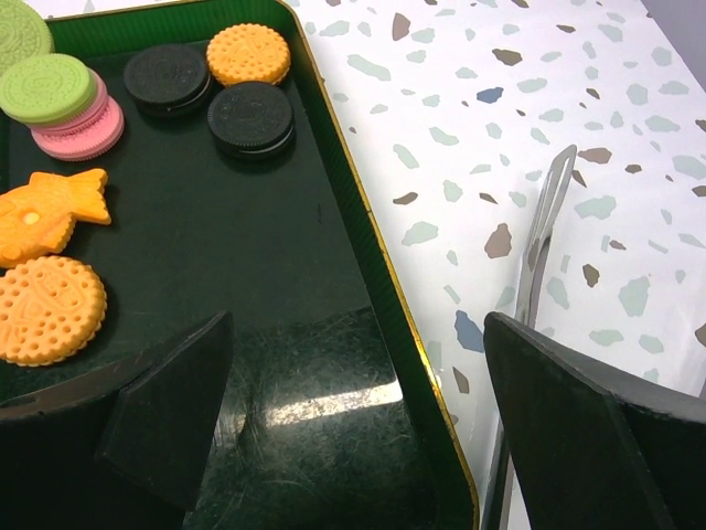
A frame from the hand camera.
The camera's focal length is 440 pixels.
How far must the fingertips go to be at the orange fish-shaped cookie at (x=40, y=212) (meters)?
Measured at the fingertips, my distance to the orange fish-shaped cookie at (x=40, y=212) is 0.158 metres.
